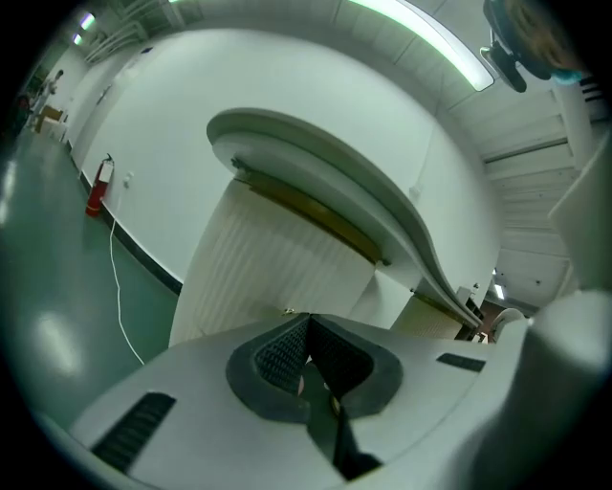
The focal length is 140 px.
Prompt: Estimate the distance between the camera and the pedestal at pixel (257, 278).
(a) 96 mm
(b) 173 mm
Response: (b) 173 mm

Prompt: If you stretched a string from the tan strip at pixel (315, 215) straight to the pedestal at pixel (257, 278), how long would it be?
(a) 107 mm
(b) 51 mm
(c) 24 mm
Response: (a) 107 mm

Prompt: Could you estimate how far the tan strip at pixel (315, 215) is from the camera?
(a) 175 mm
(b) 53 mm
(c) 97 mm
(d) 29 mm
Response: (a) 175 mm

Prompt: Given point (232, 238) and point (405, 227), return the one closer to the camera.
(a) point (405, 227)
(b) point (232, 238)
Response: (a) point (405, 227)

